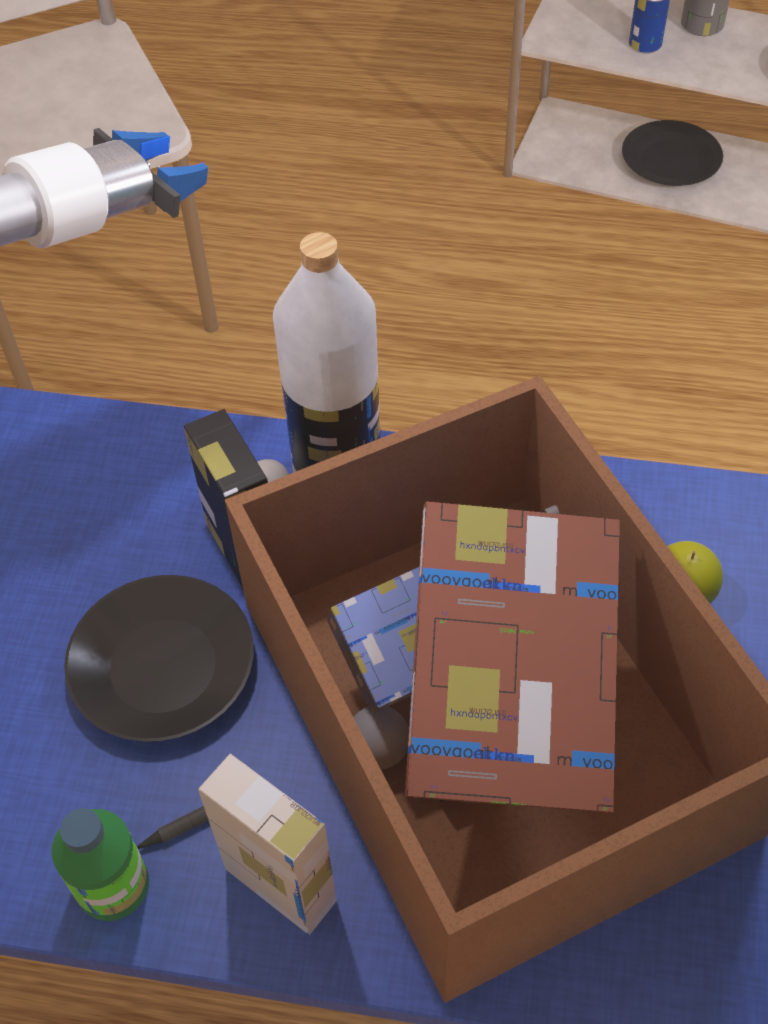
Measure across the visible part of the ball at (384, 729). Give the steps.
Real span: about 4.4 cm
Edges: (376, 713), (400, 759)
Apparent span = sqrt((400 - 376)^2 + (759 - 713)^2) = 52 px
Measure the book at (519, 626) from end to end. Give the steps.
Real span: about 22.8 cm
Edges: (508, 804), (527, 511)
Apparent span = sqrt((527 - 508)^2 + (804 - 511)^2) = 294 px
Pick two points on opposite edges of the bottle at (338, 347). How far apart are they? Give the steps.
Real span: about 8.4 cm
Edges: (278, 355), (376, 343)
Apparent span = sqrt((376 - 278)^2 + (355 - 343)^2) = 99 px
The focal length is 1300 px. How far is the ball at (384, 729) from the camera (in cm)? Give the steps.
Distance from the camera = focal length * real span / apparent span = 1300 * 4.4 / 52 = 110.0 cm
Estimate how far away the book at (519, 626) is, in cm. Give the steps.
Distance from the camera = focal length * real span / apparent span = 1300 * 22.8 / 294 = 100.8 cm
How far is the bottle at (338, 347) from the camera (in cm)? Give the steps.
Distance from the camera = focal length * real span / apparent span = 1300 * 8.4 / 99 = 110.3 cm
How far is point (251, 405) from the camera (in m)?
2.464
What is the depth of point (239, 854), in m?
0.992
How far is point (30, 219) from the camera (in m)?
0.928
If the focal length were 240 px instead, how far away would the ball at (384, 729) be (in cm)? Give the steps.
Distance from the camera = focal length * real span / apparent span = 240 * 4.4 / 52 = 20.3 cm
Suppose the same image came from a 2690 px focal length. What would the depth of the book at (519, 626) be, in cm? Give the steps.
Distance from the camera = focal length * real span / apparent span = 2690 * 22.8 / 294 = 208.6 cm
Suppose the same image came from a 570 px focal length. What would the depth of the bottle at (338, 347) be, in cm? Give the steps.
Distance from the camera = focal length * real span / apparent span = 570 * 8.4 / 99 = 48.4 cm
